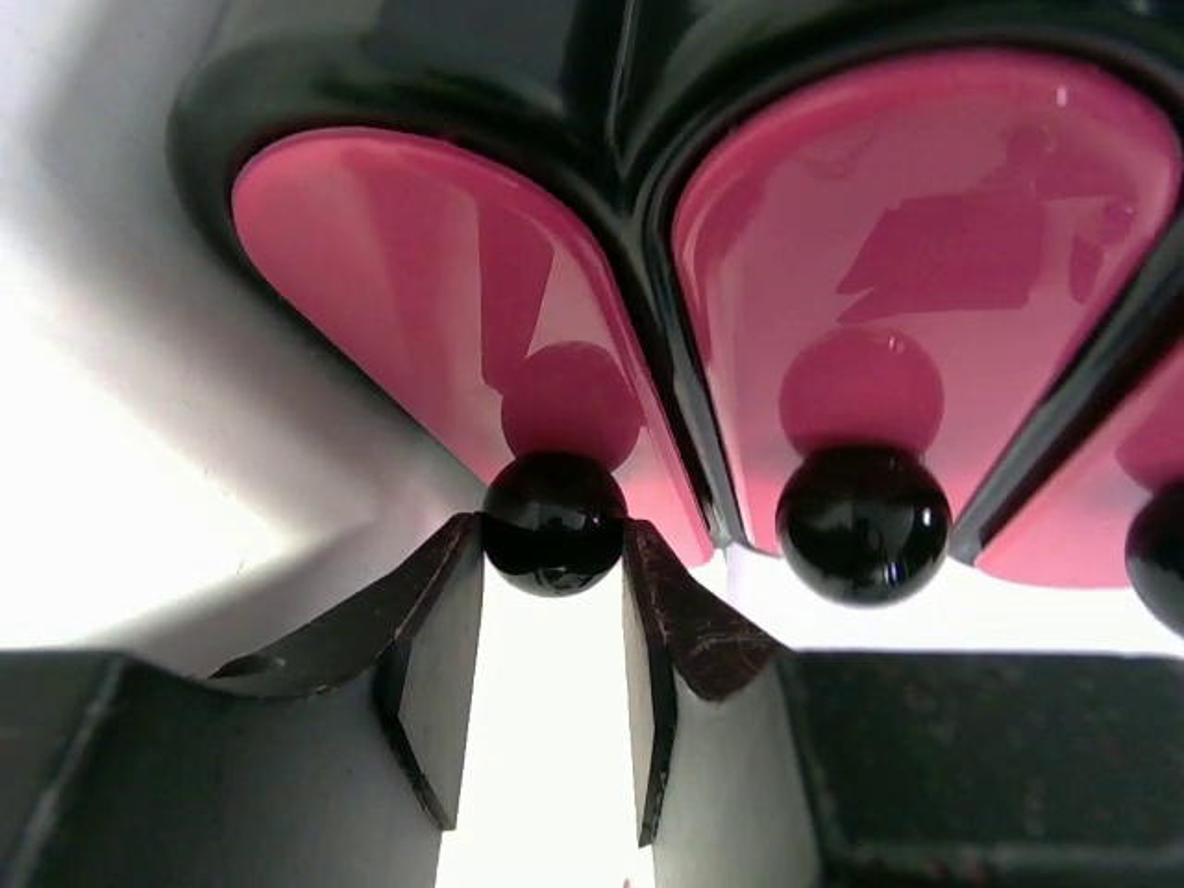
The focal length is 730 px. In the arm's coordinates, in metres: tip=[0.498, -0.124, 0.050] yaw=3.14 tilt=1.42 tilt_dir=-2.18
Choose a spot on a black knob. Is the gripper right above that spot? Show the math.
Black knob: pixel (861, 509)
Spot straight below the gripper: (552, 532)
Offset right in the image ≈ -0.017 m, after correcting for the viewing angle (in raw pixels, the point is right of the landing spot)
Offset up in the image ≈ 0.005 m
Image right, in the arm's axes = (cos(yaw), sin(yaw)) = (cos(3.14), sin(3.14)) = (-1.000, 0.002)
Image up, in the arm's axes = (-sin(yaw), cos(yaw)) = (-0.002, -1.000)
Move = offset right * image right + offset up * image up = -0.017 * (-1.000, 0.002) + 0.005 * (-0.002, -1.000) = (0.017, -0.005) m
Goal = tip + move = (0.498, -0.124) + (0.017, -0.005) = (0.515, -0.129) m
Distance to move = sqrt(0.017^2 + (-0.005)^2) = 0.018 m
Lined up (within 0.02 m)? 0.018 < 0.02, so yes
